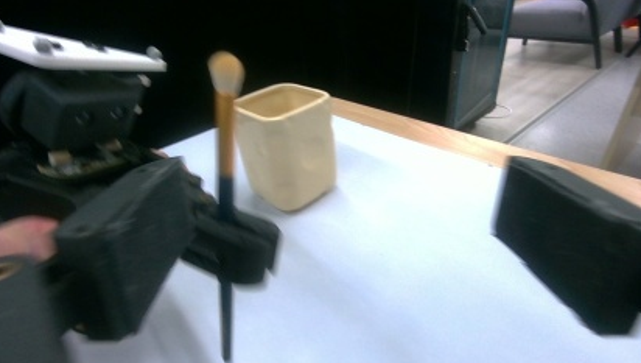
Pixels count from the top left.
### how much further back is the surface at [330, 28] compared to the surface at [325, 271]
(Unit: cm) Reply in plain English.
Roughly 106.2 centimeters farther from the camera.

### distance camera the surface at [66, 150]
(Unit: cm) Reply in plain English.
That's 16.1 centimeters.

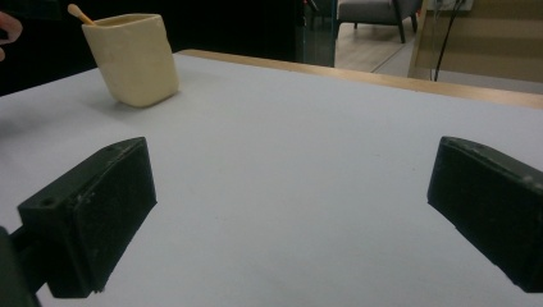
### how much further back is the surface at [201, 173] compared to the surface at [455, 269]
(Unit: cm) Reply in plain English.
Roughly 10.0 centimeters farther from the camera.

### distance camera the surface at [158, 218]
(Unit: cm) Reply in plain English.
That's 22.1 centimeters.

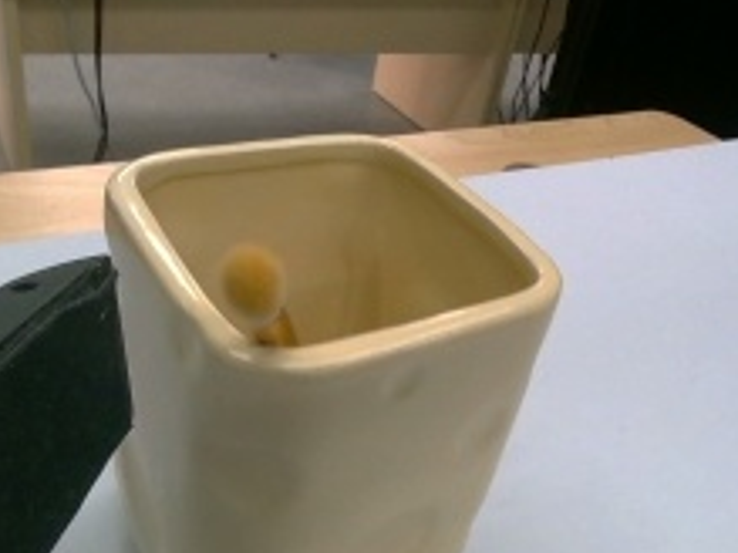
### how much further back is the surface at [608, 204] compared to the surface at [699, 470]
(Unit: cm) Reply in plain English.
Roughly 18.1 centimeters farther from the camera.

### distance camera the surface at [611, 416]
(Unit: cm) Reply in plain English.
That's 29.4 centimeters.

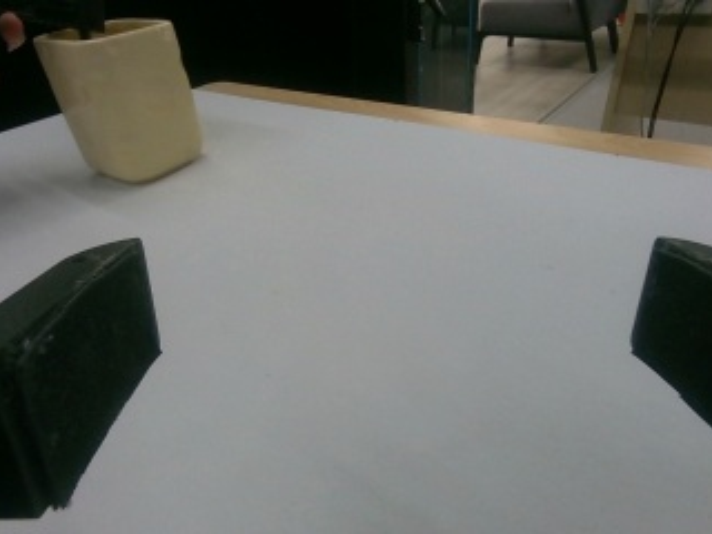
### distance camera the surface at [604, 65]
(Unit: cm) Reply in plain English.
That's 314.5 centimeters.

